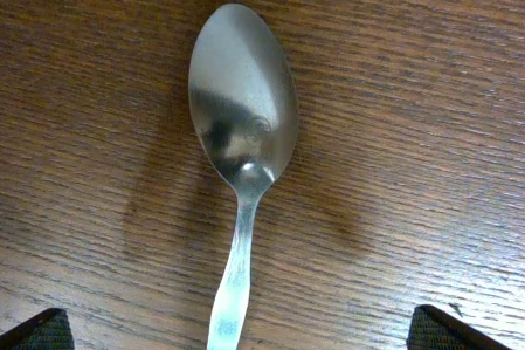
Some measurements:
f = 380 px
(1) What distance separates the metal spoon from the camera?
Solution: 0.088 m
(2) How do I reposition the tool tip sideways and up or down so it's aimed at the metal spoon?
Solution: Right: 0.001 m, up: 0.054 m
